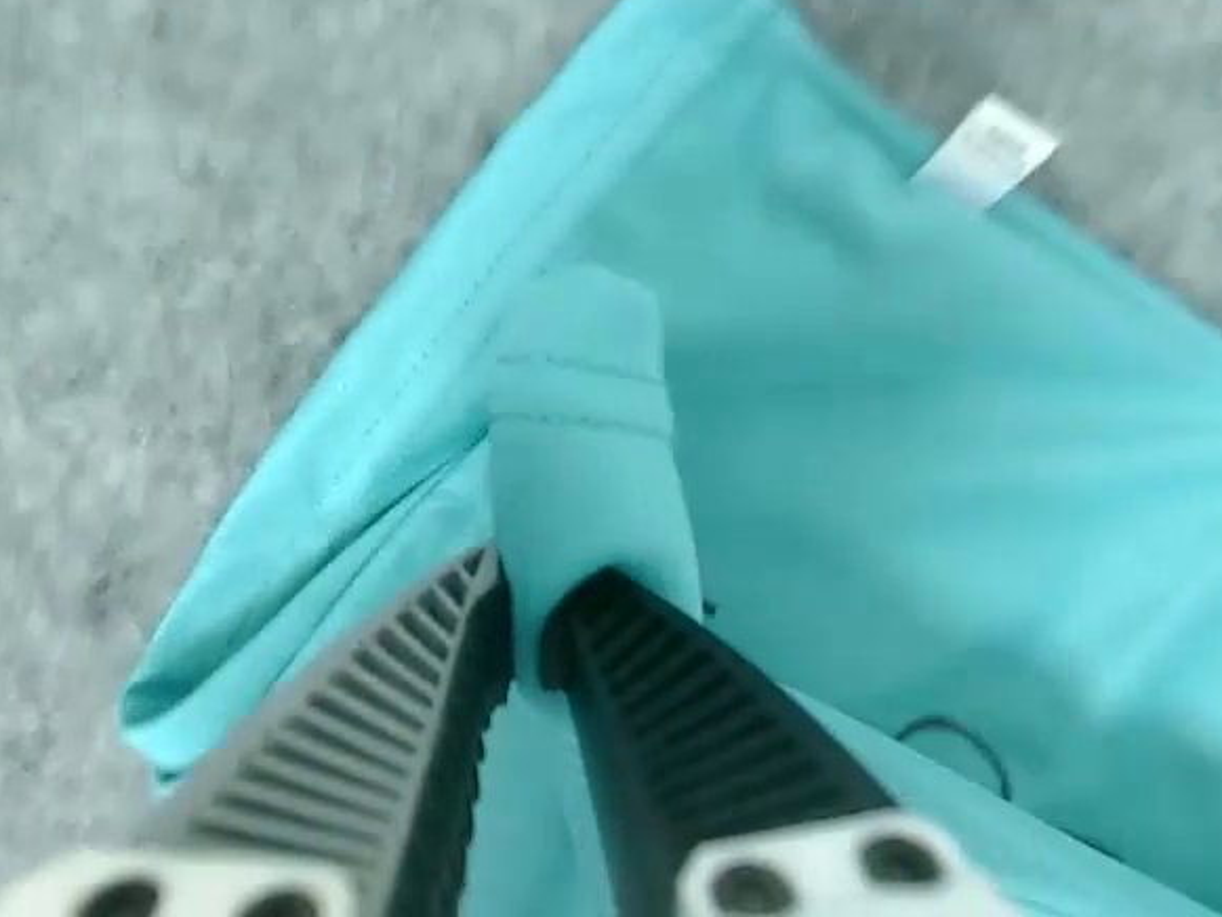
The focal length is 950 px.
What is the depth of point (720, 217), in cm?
15.1
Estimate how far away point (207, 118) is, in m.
0.138
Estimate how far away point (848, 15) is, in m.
0.146
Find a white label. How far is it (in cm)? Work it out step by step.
Position in the image: (985, 141)
Opposite edges: (953, 128), (1019, 185)
Apparent size = √((1019 − 953)² + (185 − 128)²) = 87 px
Physical size ≈ 1.4 cm
Distance from the camera = focal length × physical size / apparent size = 950 × 1.4 / 87 = 15.3 cm
